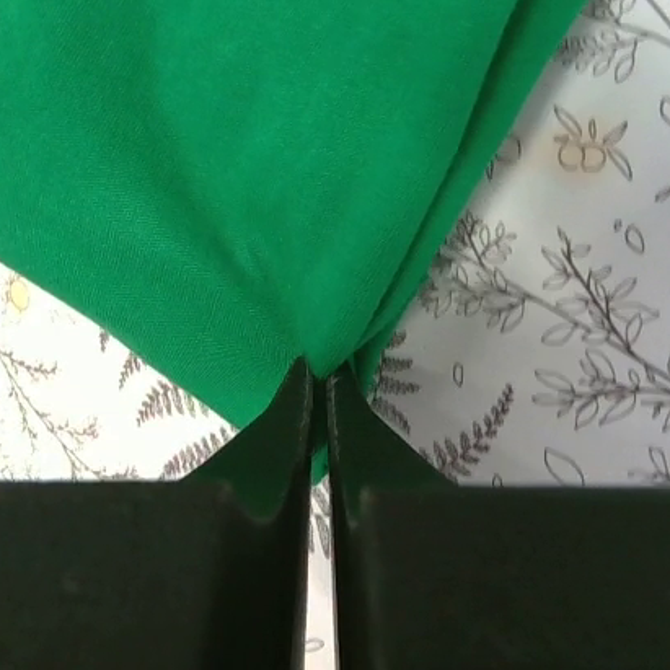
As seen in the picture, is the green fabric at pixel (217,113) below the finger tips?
no
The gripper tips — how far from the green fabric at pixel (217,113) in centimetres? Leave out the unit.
6
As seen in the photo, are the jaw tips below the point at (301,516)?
no
